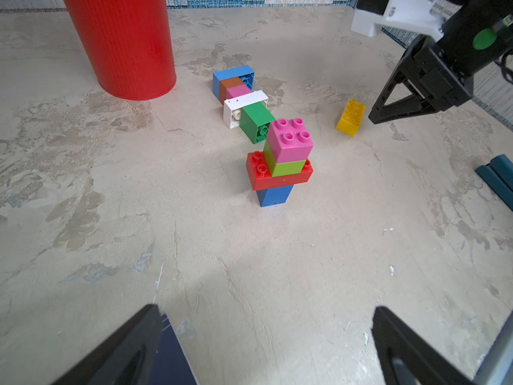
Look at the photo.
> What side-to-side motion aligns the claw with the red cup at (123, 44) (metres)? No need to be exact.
0.17 left
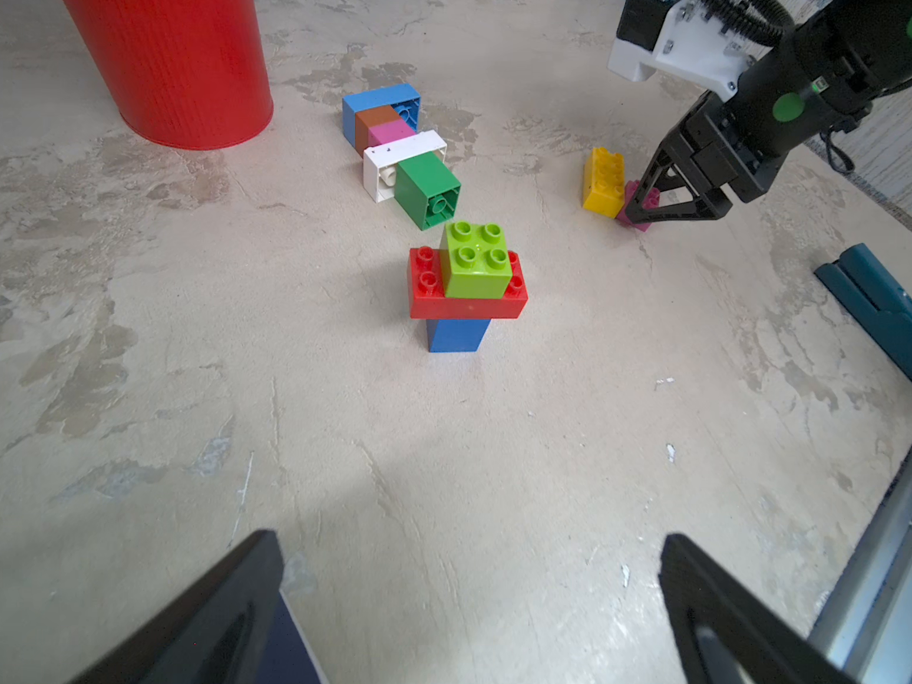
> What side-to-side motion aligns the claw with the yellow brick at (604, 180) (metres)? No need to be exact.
0.11 right
